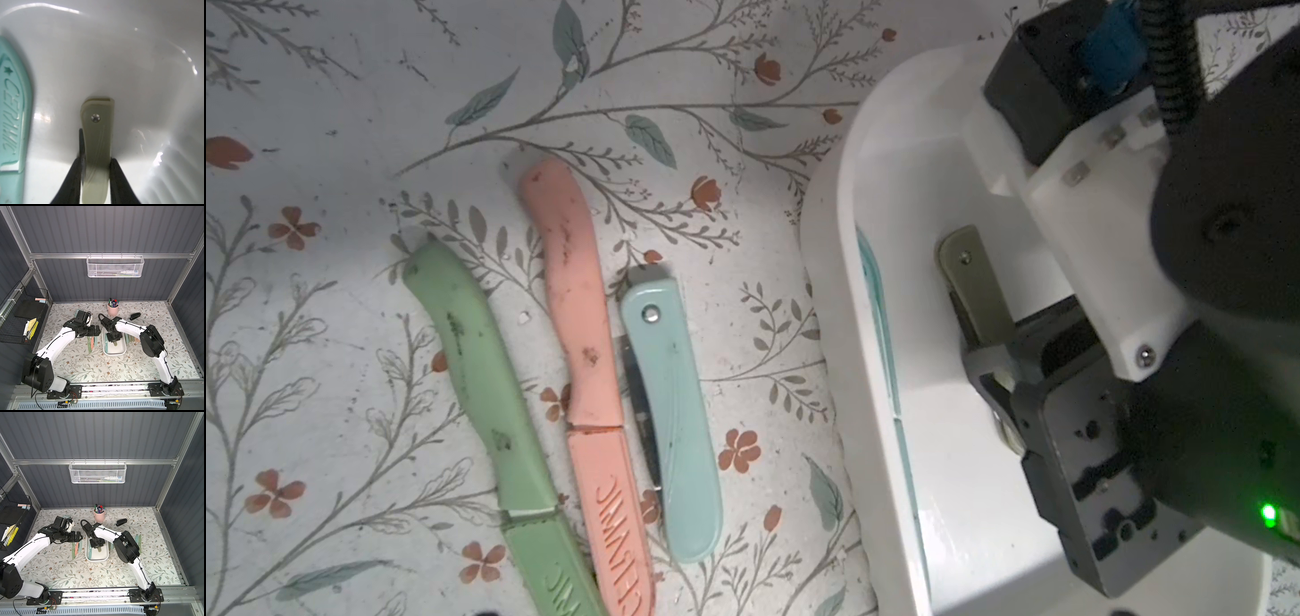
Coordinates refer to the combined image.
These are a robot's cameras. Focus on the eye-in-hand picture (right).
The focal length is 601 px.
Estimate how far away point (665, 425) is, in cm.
21.3
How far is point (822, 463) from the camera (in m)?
0.24
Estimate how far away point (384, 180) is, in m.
0.19
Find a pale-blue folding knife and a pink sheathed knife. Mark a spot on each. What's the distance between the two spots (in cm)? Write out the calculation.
Pale-blue folding knife: at (667, 417), depth: about 21.4 cm
Pink sheathed knife: at (582, 360), depth: about 20.4 cm
Gap in the image plane: about 3.3 cm
Depth gap = 21.4 - 20.4 = 1.0 cm
Straight-line distance = sqrt(gap in the image plane^2 + depth gap^2) = sqrt(3.3^2 + 1.0^2) = 3.4 cm
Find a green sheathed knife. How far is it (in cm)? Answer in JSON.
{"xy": [509, 435], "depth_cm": 19.4}
